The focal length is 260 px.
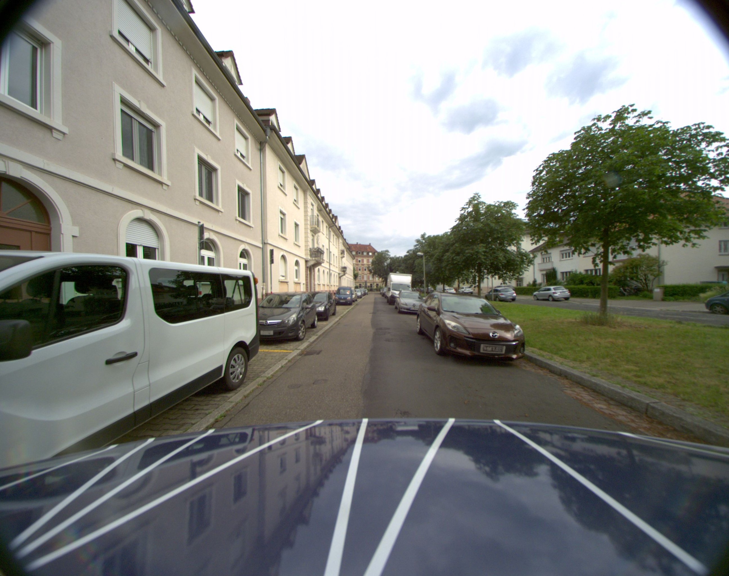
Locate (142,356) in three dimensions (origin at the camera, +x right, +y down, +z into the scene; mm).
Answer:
(-2158, 628, 2470)

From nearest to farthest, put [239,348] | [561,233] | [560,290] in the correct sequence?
[239,348] → [561,233] → [560,290]

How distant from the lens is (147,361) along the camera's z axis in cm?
253

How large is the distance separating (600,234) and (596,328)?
14.1ft

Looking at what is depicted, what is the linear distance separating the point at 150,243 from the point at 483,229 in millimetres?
16674

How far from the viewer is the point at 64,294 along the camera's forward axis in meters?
2.00

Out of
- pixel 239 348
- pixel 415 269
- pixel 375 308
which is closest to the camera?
pixel 239 348

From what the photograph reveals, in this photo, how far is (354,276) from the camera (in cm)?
7815

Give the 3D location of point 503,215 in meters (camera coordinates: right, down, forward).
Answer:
(9.00, -4.89, 16.73)

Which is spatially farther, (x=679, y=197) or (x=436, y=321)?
(x=679, y=197)

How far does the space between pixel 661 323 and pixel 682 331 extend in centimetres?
203

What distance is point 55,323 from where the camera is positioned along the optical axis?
221 cm

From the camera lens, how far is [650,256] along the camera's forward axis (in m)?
22.7

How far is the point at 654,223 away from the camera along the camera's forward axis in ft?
25.2

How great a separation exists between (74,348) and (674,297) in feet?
100

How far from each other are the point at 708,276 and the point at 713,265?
1029 mm

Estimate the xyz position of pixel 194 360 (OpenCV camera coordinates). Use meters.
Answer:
(-2.13, 0.86, 3.18)

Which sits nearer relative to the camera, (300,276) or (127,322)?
(127,322)

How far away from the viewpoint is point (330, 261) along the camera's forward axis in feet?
113

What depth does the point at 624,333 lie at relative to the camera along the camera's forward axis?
6.45 meters

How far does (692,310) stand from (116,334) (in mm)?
20519

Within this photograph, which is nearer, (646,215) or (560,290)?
(646,215)

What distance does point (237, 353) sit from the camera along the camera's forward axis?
14.3 feet
